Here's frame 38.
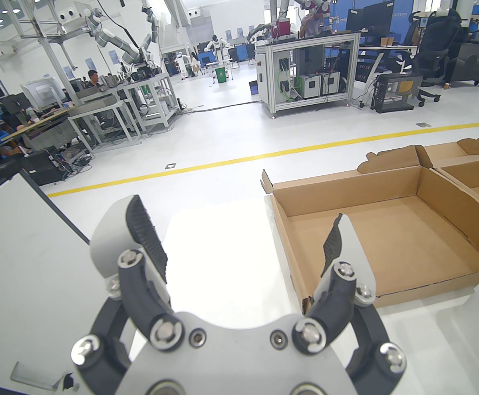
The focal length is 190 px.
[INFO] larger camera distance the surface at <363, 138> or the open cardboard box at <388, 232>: the surface at <363, 138>
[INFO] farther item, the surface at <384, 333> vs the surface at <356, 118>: the surface at <356, 118>
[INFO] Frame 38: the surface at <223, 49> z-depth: 18 feet
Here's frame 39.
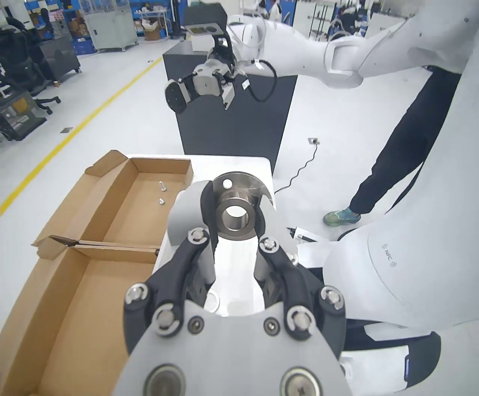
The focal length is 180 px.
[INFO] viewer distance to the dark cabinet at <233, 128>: 4 feet
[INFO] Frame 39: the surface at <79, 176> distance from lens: 5 feet
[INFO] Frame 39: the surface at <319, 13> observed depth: 15 feet
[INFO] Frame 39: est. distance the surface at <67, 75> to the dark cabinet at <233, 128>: 15 feet
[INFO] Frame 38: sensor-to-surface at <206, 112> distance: 13 feet
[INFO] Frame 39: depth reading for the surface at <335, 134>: 7 feet
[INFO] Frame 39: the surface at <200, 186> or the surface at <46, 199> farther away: the surface at <46, 199>
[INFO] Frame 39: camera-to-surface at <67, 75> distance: 11 feet
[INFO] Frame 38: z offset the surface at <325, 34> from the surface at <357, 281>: 8 feet
